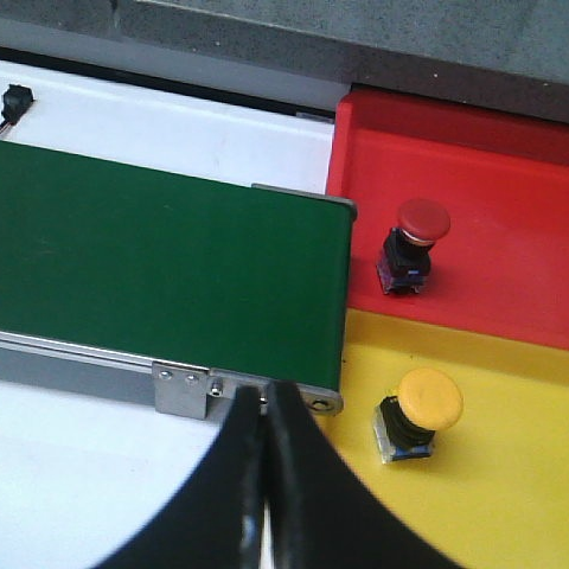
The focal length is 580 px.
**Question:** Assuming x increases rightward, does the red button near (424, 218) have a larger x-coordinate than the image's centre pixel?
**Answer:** yes

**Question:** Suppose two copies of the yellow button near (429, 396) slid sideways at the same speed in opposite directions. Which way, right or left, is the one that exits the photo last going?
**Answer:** left

